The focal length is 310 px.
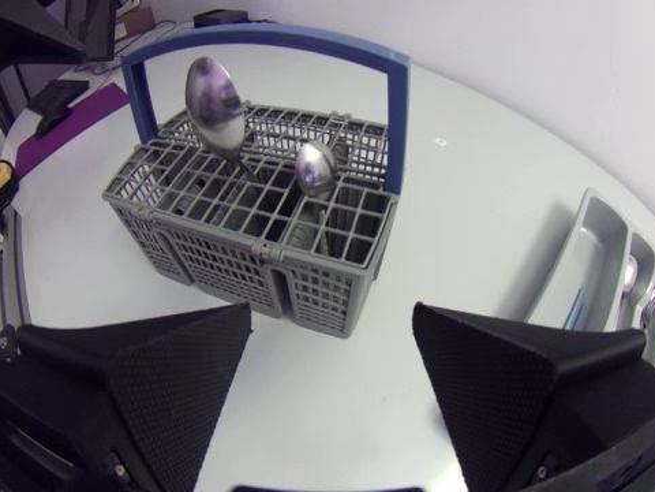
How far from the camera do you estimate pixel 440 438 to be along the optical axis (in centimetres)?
20.7

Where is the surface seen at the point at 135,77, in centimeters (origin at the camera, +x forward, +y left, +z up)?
(19.4, 16.2, 13.7)

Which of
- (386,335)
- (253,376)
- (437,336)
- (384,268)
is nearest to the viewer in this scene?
(437,336)

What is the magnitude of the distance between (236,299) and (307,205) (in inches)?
4.83

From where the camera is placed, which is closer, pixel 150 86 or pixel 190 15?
pixel 150 86

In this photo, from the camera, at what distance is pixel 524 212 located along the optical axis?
35.3 centimetres

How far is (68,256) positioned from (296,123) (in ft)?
1.130

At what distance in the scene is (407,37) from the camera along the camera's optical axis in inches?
24.11

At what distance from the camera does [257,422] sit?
0.712 ft

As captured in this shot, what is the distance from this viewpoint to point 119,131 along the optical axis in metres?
0.472

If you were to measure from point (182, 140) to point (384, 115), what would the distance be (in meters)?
0.347

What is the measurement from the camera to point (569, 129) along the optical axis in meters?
0.468

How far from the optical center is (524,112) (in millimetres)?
528

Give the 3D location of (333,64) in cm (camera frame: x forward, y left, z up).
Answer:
(61.2, -1.2, 40.4)

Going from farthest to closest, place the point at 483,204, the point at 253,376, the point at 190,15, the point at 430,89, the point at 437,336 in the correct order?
1. the point at 190,15
2. the point at 430,89
3. the point at 483,204
4. the point at 253,376
5. the point at 437,336

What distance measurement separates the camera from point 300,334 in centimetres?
26.5

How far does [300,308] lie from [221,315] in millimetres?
150

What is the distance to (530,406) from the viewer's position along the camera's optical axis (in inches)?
1.72

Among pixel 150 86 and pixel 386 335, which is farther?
pixel 150 86

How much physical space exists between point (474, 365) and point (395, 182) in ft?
0.492

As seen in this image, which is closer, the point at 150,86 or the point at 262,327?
the point at 262,327

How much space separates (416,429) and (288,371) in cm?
11.7

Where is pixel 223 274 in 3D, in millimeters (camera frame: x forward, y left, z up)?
(231, 81, -22)
